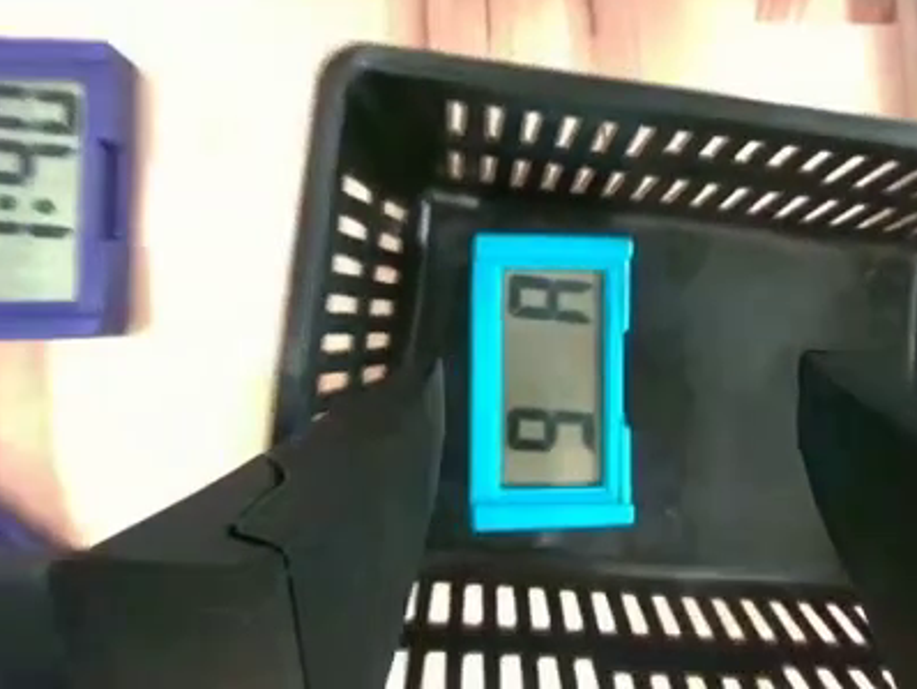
**Question:** If the gripper must move toward the purple-framed rectangular clock at x=28, y=173, should it shift right or left in this view?
**Answer:** left

**Question:** If this image were projected onto a thin translucent screen, which side of the purple-framed rectangular clock at x=28, y=173 would the small blue-framed digital clock at x=551, y=277 seem to be on, left or right, to someone standing beside the projector?
**Answer:** right

